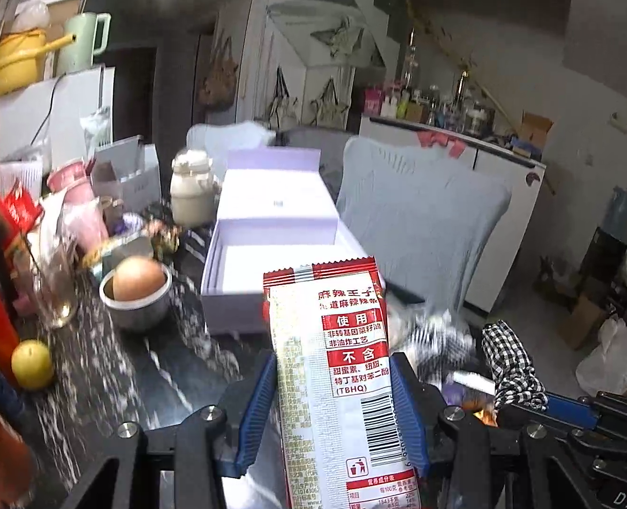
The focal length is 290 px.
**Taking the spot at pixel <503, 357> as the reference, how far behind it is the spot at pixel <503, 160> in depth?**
approx. 1.12 meters

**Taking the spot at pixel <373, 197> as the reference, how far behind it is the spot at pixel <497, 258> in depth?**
approx. 0.70 meters

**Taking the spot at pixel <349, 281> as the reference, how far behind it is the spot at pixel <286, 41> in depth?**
approx. 1.71 meters

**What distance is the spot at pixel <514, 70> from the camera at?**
approx. 1.32 meters

